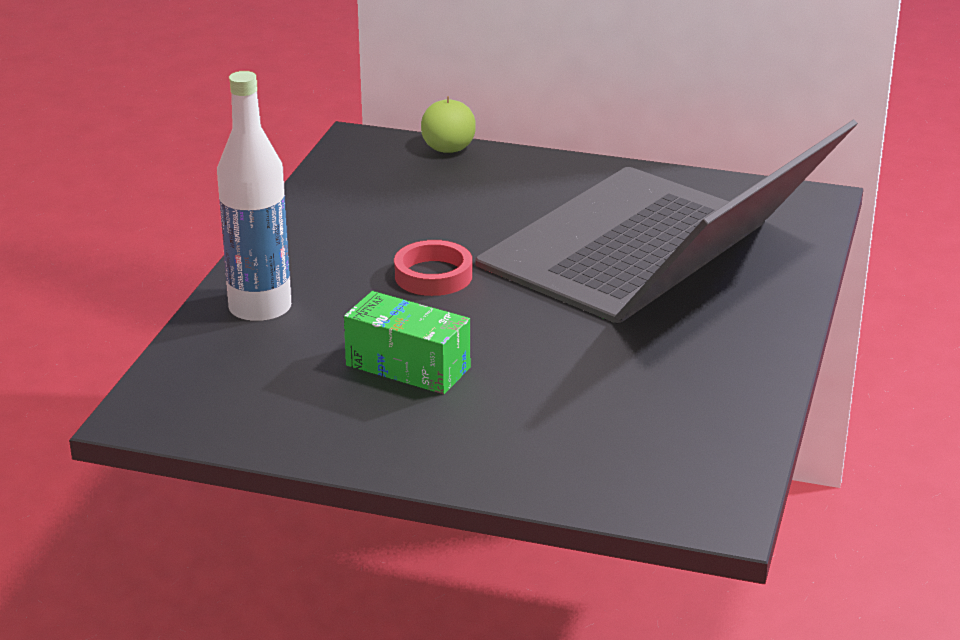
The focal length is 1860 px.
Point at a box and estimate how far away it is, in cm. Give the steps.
Pixel: (407, 342)
Endpoints: (344, 325), (469, 359)
Apparent span = √((469 - 344)² + (359 - 325)²) = 130 px
Physical span ≈ 14.7 cm
Depth = focal length × physical span / apparent span = 1860 × 14.7 / 130 = 210.3 cm
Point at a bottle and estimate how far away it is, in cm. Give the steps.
Pixel: (252, 212)
Endpoints: (242, 71), (260, 320)
Apparent span = √((260 - 242)² + (320 - 71)²) = 250 px
Physical span ≈ 30.8 cm
Depth = focal length × physical span / apparent span = 1860 × 30.8 / 250 = 229.2 cm
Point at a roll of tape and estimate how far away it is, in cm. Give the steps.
Pixel: (437, 280)
Endpoints: (395, 268), (471, 268)
Apparent span = 471 - 395 = 76 px
Physical span ≈ 9.4 cm
Depth = focal length × physical span / apparent span = 1860 × 9.4 / 76 = 230.1 cm
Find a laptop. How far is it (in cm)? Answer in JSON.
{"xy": [638, 234], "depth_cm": 237.9}
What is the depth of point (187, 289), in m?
3.481
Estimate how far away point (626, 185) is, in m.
2.497
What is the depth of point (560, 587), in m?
2.740
